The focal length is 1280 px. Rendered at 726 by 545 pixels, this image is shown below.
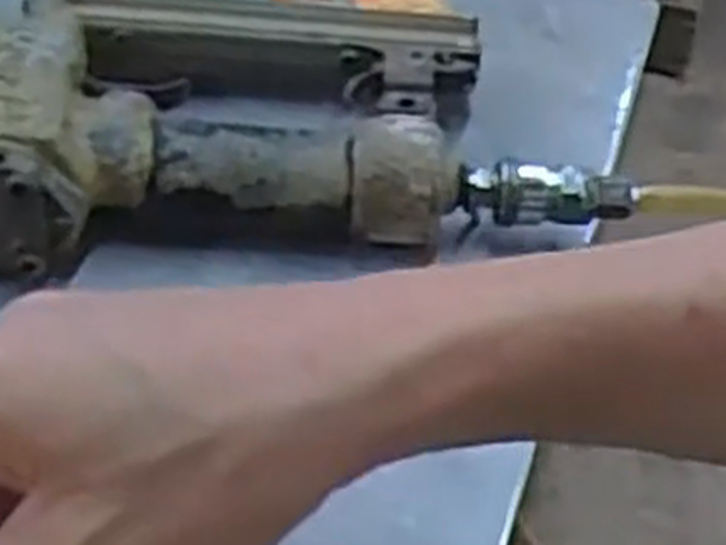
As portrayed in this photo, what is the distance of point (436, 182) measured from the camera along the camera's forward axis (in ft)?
1.386

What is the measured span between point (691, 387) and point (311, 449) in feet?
0.288

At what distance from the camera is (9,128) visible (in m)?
0.406

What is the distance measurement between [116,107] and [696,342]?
241mm

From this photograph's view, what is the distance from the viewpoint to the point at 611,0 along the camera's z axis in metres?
0.572

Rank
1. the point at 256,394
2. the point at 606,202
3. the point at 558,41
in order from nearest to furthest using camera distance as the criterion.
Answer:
the point at 256,394 < the point at 606,202 < the point at 558,41

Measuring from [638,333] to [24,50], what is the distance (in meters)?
0.258

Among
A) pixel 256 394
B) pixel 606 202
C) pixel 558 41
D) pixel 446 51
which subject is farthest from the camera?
pixel 558 41

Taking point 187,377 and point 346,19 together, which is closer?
point 187,377

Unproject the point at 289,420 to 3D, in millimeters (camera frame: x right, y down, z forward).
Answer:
(-14, 28, 247)

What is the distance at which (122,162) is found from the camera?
42.3 centimetres

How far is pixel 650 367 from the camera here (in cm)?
27.4

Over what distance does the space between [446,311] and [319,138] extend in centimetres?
18.2

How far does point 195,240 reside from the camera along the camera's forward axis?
44.5cm

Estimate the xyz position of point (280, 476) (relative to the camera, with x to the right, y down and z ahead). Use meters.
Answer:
(-0.016, 0.040, 0.251)

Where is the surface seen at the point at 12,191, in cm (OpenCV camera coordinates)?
(-10.7, -2.5, 39.8)

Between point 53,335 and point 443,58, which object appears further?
point 443,58

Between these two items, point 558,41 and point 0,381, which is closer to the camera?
point 0,381

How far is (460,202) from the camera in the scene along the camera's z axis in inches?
17.42

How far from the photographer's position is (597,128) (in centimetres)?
50.7

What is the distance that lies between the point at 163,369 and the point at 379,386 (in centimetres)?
4.2

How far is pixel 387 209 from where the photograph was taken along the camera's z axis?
0.423m

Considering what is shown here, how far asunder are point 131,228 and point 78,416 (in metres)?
0.203
